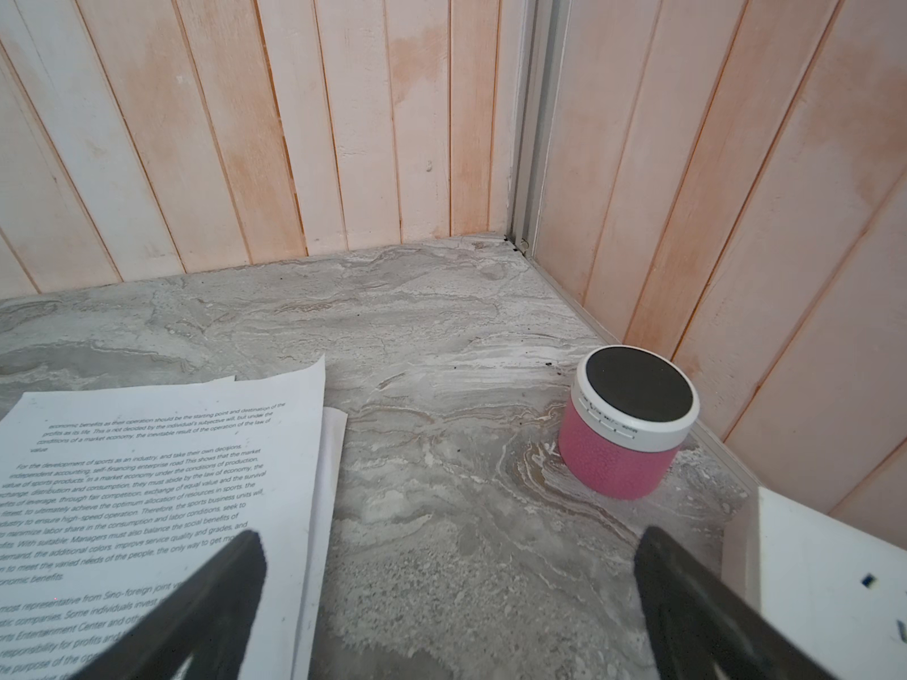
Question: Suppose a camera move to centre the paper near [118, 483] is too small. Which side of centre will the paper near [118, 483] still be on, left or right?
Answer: Left

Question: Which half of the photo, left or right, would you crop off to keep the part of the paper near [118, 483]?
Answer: Right

